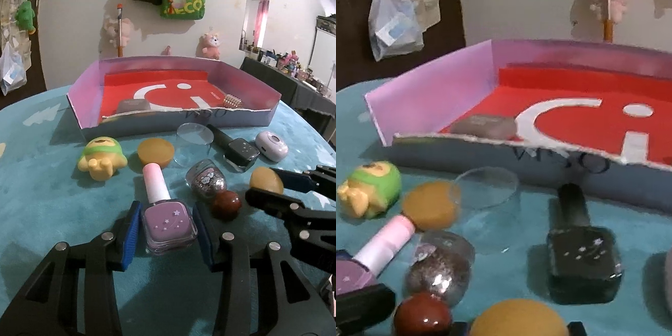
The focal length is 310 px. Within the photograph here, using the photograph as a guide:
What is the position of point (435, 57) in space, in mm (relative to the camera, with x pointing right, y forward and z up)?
(-297, 1297, 500)

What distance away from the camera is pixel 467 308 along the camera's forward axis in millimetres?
137

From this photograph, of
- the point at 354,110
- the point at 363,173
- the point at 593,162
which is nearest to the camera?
the point at 593,162

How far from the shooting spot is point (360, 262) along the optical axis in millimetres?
143

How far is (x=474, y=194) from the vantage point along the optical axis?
161 millimetres

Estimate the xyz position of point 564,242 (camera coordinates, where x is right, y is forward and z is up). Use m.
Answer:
(0.029, 0.142, -0.035)

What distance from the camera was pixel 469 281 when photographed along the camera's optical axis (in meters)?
0.142

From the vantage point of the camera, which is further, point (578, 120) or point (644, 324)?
point (578, 120)

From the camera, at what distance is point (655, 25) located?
105.9 centimetres

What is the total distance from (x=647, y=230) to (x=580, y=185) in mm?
51

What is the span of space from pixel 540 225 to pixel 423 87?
0.637 ft

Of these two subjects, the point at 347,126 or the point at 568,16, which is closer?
the point at 347,126

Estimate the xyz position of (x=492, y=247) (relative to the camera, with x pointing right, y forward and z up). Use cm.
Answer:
(-0.7, 16.4, -4.2)

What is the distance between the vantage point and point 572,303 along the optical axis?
13.1 cm

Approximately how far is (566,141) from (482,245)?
138 millimetres

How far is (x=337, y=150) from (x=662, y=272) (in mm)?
345

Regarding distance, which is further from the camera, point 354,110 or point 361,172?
point 354,110

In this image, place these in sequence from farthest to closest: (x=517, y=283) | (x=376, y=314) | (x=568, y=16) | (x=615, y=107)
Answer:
(x=568, y=16), (x=615, y=107), (x=517, y=283), (x=376, y=314)

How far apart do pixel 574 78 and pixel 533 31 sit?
1.081 m

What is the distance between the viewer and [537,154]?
185 millimetres

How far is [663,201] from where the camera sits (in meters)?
0.172

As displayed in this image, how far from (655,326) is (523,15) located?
55.31 inches

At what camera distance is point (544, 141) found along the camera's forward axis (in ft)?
0.879
